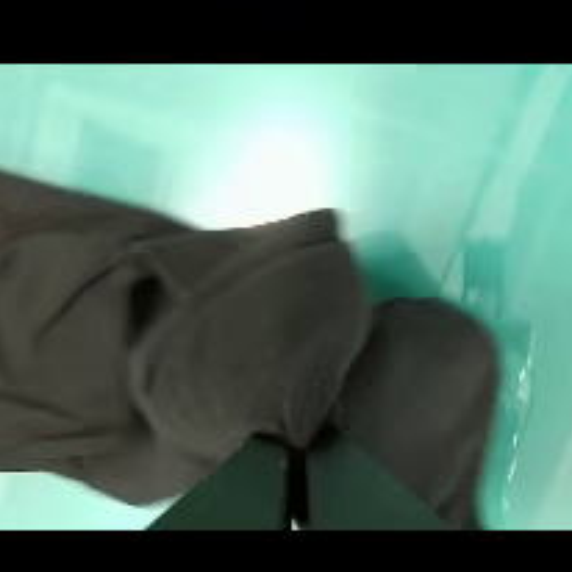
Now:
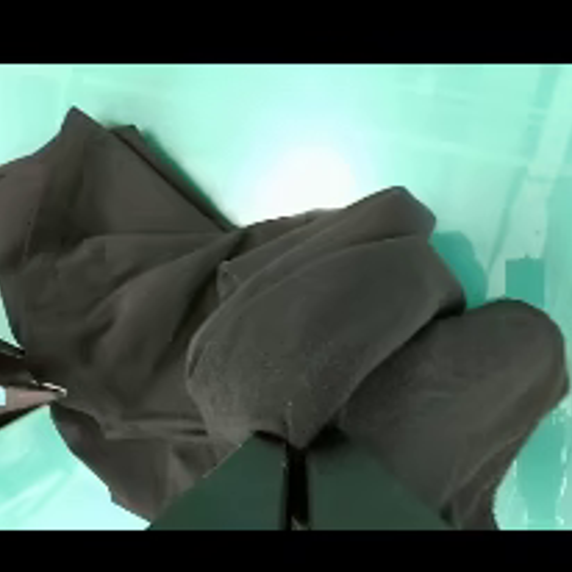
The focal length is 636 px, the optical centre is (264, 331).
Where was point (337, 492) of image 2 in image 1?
on the gripper
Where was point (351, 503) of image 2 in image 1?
on the gripper
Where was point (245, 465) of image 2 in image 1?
on the gripper
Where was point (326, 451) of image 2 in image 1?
on the gripper
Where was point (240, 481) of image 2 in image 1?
on the gripper
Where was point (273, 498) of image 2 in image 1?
on the gripper
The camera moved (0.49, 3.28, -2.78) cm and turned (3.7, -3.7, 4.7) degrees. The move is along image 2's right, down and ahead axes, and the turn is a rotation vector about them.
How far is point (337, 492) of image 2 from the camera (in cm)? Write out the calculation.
Same point in image 1: it moves with the camera, so can't triangulate
Depth ≈ 11.5 cm
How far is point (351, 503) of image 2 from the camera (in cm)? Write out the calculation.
Same point in image 1: it moves with the camera, so can't triangulate
Depth ≈ 11.0 cm
